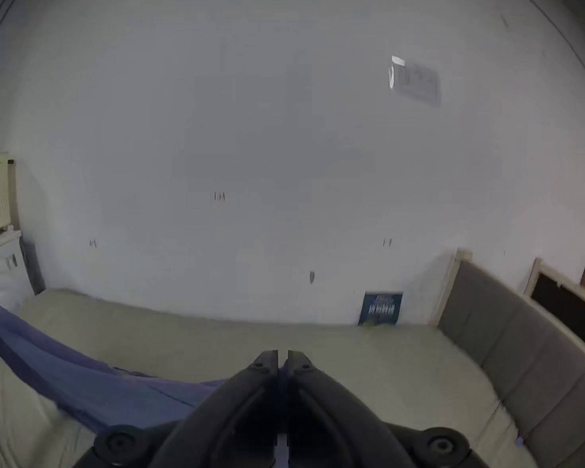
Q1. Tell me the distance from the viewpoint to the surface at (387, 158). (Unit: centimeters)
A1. approx. 72.0 cm

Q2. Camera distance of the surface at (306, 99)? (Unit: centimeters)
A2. approx. 66.7 cm

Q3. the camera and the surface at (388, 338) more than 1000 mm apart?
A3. no

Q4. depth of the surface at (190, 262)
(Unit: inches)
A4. approx. 30.9 in

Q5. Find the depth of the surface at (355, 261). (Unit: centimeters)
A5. approx. 80.7 cm

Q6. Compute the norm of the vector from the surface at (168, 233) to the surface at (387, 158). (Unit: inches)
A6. approx. 32.6 in

